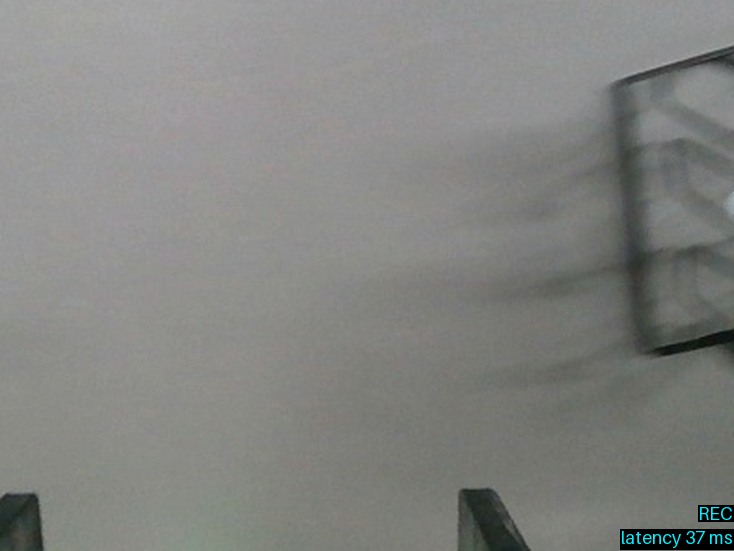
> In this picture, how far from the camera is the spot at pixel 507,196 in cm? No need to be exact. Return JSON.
{"estimate_cm": 56}
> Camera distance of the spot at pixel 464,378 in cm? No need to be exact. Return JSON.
{"estimate_cm": 61}
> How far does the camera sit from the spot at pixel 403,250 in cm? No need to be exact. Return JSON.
{"estimate_cm": 57}
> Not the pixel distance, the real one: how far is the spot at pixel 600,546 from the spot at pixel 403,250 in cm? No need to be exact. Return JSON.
{"estimate_cm": 35}
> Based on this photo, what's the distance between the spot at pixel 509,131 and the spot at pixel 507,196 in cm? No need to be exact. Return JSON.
{"estimate_cm": 5}
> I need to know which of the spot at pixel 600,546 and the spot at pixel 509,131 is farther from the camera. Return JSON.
{"estimate": "spot at pixel 600,546"}
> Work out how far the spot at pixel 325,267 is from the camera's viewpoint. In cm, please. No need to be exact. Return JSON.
{"estimate_cm": 57}
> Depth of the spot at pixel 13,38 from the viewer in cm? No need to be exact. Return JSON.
{"estimate_cm": 49}
